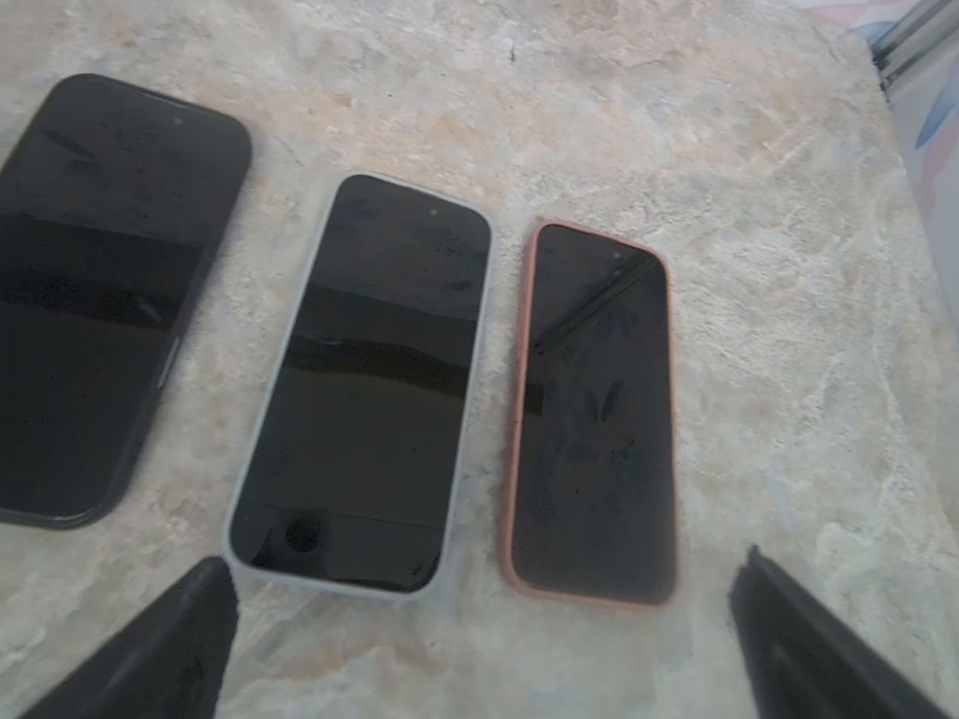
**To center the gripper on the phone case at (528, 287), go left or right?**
right

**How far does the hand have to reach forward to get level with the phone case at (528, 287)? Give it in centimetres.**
15.0 cm

